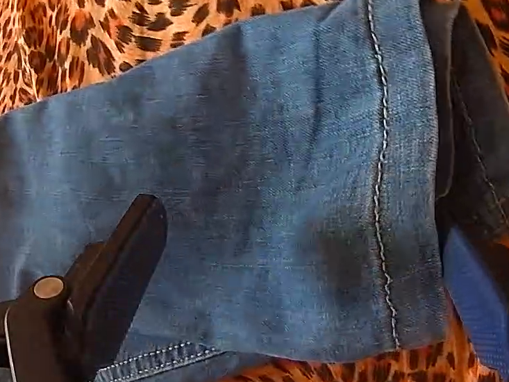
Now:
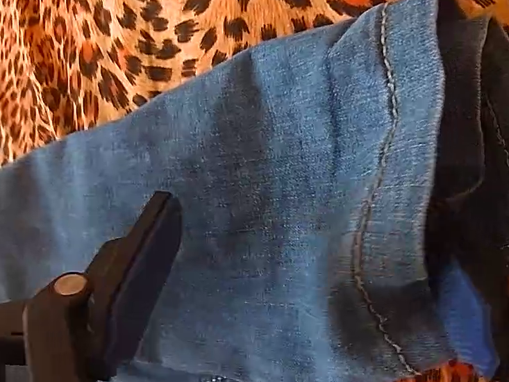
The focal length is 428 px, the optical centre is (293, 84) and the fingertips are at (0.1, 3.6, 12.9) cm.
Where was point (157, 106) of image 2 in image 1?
[143, 70]
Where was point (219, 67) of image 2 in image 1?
[208, 37]
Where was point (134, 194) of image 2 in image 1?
[114, 150]
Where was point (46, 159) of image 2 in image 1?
[25, 118]
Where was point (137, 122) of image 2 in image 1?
[122, 84]
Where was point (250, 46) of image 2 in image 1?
[240, 20]
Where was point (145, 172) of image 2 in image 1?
[127, 128]
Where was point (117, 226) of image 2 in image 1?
[94, 182]
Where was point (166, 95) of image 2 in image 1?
[153, 61]
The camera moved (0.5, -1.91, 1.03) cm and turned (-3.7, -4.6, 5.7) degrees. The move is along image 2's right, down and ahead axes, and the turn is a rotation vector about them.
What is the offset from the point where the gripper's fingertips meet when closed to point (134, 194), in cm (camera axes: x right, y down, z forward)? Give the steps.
Same point in image 1: (114, 150)
Lens distortion: noticeable, but triangulation still works here
With the camera's turn undone = (114, 150) rotated by (3.7, 4.6, -5.7) degrees = (160, 136)
Shift in y = 136 - 194 = -58 px
Pixels from centre = 136 - 84 = 52 px
Depth = (focal length * move down - pixels from centre * move ahead) / shift = (428 * (-1.91) - 52 * 1.03) / (-58) = (-817.48 - 53.56) / (-58) = -871.04 / (-58) = 15.0 cm
Right of the camera ≈ -6.0 cm
Down from the camera ≈ 4.1 cm
From the fingertips = (right, down, depth) - fingertips = (-6.0, 4.1, 15.0) - (0.1, 3.6, 12.9) = (-6.1, 0.5, 2.1) cm
Would the fingertips close on that exact spot? no
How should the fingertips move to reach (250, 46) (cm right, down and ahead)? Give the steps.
Same point in image 1: (240, 20)
Lens distortion: small
With the camera's turn undone = (240, 20) rotated by (3.7, 4.6, -5.7) degrees = (267, -4)
Shift in y = -4 - 46 = -50 px
Pixels from centre = -4 - 84 = -88 px
Depth = (focal length * move down - pixels from centre * move ahead) / shift = (428 * (-1.91) - (-88) * 1.03) / (-50) = (-817.48 - (-90.64)) / (-50) = -726.84 / (-50) = 14.5 cm
Right of the camera = (x - centre x) * depth / focal length = (250 - 293) * 14.5 / 428 = -1.5 cm
Down from the camera = (y - centre y) * depth / focal length = (46 - 84) * 14.5 / 428 = -1.3 cm
From the fingertips = (right, down, depth) - fingertips = (-1.5, -1.3, 14.5) - (0.1, 3.6, 12.9) = (-1.6, -4.9, 1.6) cm
Would the fingertips close on that exact spot? no
